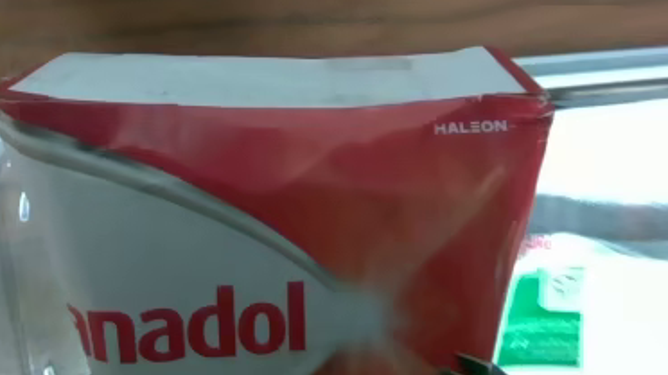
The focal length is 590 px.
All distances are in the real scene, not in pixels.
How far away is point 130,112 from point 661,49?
10.53 inches

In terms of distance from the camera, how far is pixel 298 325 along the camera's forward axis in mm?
69

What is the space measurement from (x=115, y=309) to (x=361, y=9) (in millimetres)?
183

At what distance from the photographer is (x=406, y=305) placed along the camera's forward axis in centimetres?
7.2

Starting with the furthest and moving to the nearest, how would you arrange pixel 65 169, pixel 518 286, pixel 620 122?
pixel 620 122
pixel 518 286
pixel 65 169

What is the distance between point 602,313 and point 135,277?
7.28 inches

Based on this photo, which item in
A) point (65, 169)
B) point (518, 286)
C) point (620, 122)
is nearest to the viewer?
point (65, 169)

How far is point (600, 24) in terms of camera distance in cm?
25.9

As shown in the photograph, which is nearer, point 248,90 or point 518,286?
point 248,90

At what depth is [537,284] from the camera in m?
0.199

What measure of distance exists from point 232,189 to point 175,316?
17 mm

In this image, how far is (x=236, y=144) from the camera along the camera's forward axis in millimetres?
63

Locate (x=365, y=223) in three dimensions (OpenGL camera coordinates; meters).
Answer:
(0.003, -0.004, -0.068)

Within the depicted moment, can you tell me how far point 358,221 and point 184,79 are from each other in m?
0.028

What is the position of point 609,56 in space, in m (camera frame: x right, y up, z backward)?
(0.115, 0.055, -0.254)

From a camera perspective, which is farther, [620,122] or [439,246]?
[620,122]

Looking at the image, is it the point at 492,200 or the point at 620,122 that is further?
the point at 620,122

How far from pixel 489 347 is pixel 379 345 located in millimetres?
16

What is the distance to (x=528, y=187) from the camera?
0.074m

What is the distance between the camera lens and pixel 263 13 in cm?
21.4

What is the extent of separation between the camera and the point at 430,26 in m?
0.235

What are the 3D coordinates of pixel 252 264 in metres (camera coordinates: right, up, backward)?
(-0.009, -0.009, -0.066)

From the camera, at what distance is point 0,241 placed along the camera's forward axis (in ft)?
0.642
